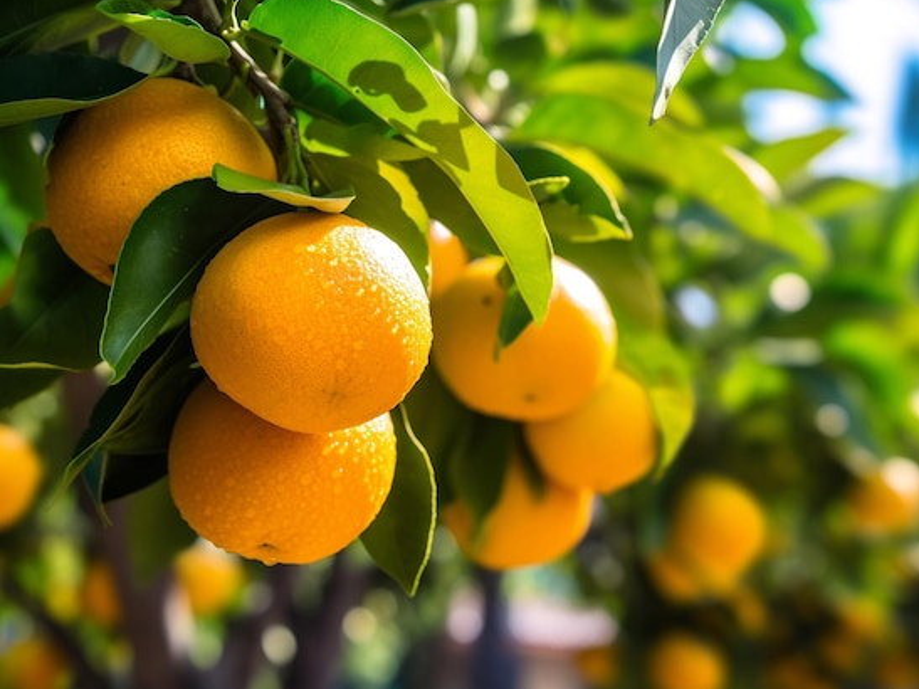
Query: How far does the camera sit from the dark green leaf located at (170, 261)?
1: 1.95 metres
2: 0.49 metres
3: 0.98 metres
4: 0.25 metres
Result: 2
Query: need width of the orange located at (311, 321)
1: 0.05 metres
2: 0.03 metres
3: 0.07 metres
Result: 3
Query: How do the green leaf located at (652, 155) and the orange located at (311, 321) compare, which is closer to the camera?
1: the green leaf
2: the orange
Result: 2
